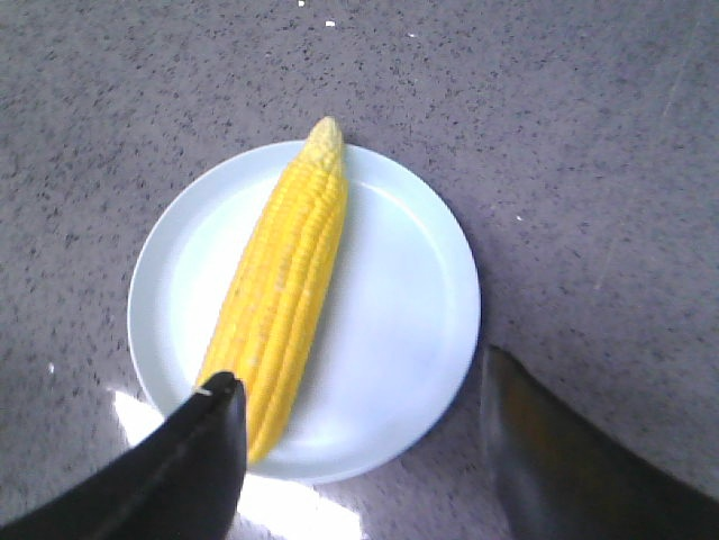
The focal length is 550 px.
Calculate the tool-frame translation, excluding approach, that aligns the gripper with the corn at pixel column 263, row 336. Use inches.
left 1.8, then down 2.0
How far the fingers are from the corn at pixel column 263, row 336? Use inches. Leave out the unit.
5.6
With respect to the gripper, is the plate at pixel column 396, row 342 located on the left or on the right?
right
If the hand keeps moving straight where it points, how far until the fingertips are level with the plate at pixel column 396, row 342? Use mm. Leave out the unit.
166
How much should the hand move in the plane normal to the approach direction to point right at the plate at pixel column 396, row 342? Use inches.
right 0.7, then down 3.0
